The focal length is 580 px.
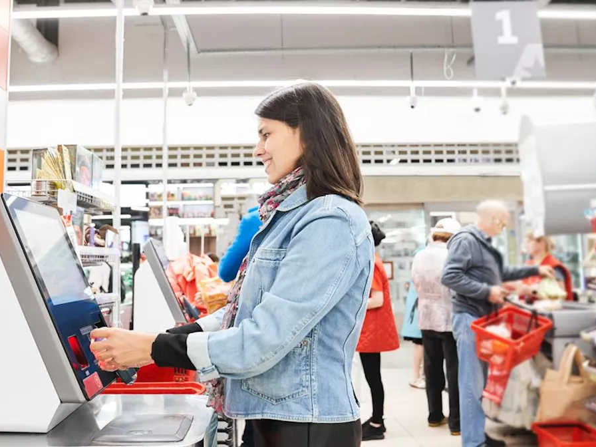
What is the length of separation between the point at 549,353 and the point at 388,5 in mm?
3203

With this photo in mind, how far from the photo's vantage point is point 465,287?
3.97 meters

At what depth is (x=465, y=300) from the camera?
13.5 feet

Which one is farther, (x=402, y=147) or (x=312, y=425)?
(x=402, y=147)

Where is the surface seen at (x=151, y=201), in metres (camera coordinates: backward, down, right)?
(-8.85, -0.34, -2.25)

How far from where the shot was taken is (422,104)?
9.10 metres

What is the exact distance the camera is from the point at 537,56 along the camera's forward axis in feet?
14.4

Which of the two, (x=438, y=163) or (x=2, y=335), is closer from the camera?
(x=2, y=335)

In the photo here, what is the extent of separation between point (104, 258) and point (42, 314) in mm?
1052

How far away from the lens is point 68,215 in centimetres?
205

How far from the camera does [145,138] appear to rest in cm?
871

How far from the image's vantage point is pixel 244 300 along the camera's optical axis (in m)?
1.27

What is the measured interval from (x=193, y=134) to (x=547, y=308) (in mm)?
6014

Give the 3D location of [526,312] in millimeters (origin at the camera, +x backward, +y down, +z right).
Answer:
(-4015, 607, 1548)

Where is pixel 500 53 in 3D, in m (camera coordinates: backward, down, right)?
(-4.41, -1.27, 1.51)

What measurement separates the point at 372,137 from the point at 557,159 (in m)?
4.36

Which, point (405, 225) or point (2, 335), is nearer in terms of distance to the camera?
point (2, 335)

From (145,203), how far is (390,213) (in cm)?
386

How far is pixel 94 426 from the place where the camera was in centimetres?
134

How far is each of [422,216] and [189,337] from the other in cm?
853

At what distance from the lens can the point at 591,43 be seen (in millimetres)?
9695
